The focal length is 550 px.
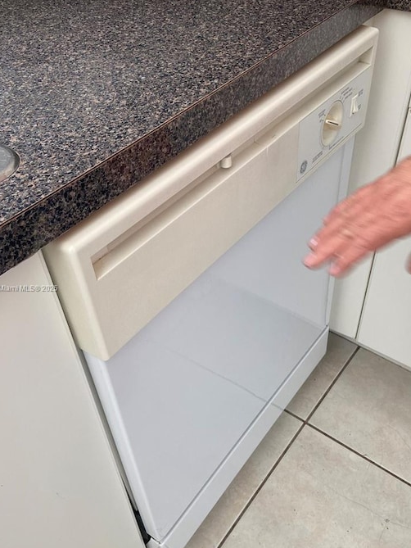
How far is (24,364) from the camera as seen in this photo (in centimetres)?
51

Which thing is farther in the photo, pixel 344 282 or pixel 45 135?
pixel 344 282

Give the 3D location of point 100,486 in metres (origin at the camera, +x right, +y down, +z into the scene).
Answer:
(-0.14, 0.27, 0.70)

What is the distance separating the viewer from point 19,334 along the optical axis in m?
0.49

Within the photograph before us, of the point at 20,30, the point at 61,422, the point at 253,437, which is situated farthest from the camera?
the point at 253,437

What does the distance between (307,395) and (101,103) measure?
0.94 metres

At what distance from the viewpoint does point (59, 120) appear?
0.52m

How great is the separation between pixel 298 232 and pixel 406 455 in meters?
0.62

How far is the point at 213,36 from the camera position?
66 centimetres

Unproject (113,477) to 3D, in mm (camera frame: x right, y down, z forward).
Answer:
(-121, 268, 719)

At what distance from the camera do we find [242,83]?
0.58 m

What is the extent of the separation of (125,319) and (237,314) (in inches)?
10.7

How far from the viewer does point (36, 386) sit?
54cm

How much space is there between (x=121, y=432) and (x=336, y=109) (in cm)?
53

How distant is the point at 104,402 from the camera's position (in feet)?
2.07

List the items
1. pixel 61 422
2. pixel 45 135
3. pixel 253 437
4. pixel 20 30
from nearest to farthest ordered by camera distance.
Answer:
pixel 45 135
pixel 61 422
pixel 20 30
pixel 253 437

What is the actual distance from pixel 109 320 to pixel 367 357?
3.22ft

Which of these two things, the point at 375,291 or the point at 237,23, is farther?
the point at 375,291

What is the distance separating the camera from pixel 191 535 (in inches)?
38.1

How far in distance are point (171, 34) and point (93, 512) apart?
609 millimetres

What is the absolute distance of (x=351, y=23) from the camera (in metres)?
0.74

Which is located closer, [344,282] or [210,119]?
[210,119]

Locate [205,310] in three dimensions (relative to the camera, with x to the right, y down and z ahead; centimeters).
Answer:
(0, 5, 71)
